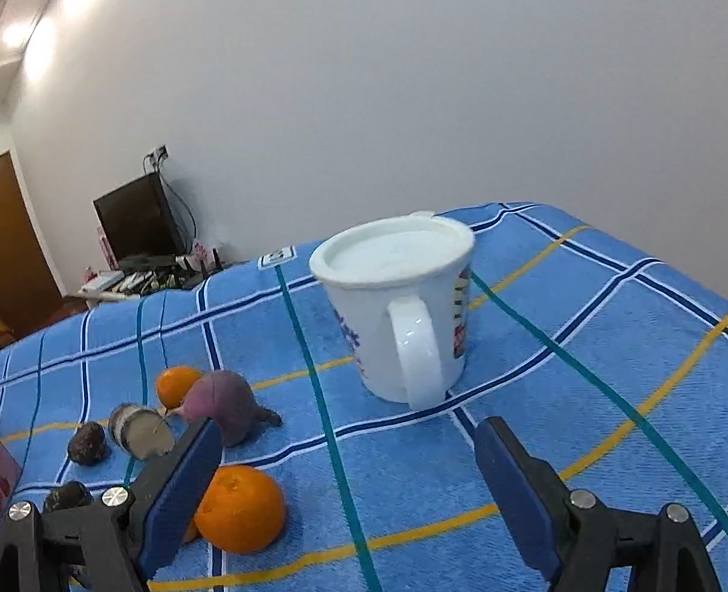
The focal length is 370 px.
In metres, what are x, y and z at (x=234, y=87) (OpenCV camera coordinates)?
(-0.489, -0.822, 1.223)

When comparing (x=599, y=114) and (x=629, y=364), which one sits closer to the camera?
(x=629, y=364)

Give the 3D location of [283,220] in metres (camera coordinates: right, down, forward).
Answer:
(-0.316, -0.305, 1.437)

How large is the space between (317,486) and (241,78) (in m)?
1.450

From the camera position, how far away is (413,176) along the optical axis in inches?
44.48

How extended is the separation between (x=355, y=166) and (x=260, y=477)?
116.4 cm

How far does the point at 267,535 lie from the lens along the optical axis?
144 mm

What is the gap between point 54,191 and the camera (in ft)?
7.776

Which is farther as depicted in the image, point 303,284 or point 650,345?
point 303,284

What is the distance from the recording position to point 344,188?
4.128 feet

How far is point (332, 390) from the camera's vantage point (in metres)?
0.259

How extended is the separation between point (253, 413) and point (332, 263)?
108mm

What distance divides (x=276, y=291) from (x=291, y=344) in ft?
0.164

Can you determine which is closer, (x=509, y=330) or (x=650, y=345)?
(x=650, y=345)

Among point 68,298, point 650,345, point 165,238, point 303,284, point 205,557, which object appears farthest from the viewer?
point 68,298

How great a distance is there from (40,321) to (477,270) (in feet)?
15.156

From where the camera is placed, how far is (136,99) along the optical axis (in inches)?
57.39

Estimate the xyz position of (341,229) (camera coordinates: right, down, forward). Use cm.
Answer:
(-7.9, -24.3, 134.6)

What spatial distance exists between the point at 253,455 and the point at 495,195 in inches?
40.77

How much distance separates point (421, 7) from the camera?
83.5cm

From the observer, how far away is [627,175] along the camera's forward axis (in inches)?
32.22

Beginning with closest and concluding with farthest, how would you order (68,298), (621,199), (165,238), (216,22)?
(621,199) < (216,22) < (165,238) < (68,298)

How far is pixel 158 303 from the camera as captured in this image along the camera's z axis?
0.329 m
